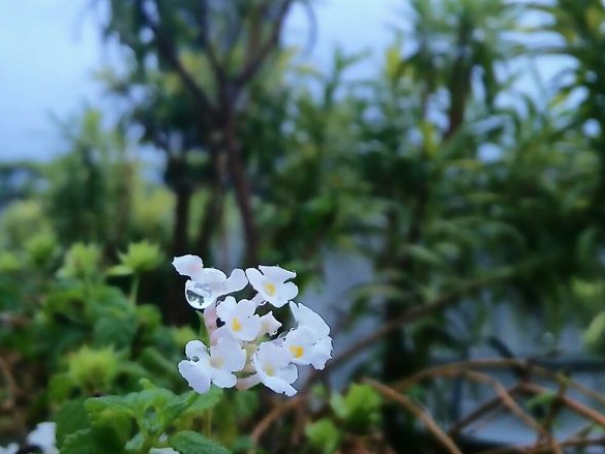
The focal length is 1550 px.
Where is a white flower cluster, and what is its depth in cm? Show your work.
Pixel: (249, 329)
Edge pixels: (173, 264), (323, 367)
Size in pixels = √((323 - 173)² + (367 - 264)²) = 182 px
True size ≈ 3.3 cm
Depth = focal length · true size / size in pixels = 1550 · 3.3 / 182 = 28.1 cm
